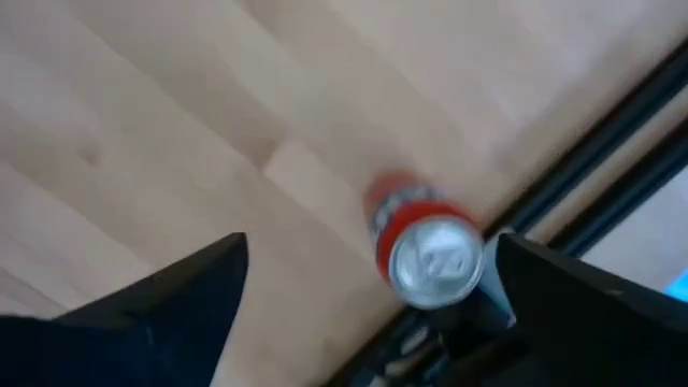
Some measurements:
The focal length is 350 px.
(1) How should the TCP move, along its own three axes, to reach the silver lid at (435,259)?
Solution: right: 0.04 m; down: 0.05 m; forward: 0.08 m
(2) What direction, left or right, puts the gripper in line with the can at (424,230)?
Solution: right
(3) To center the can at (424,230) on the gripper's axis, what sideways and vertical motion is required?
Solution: right: 0.03 m; down: 0.03 m
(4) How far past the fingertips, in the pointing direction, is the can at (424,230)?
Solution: 0.08 m
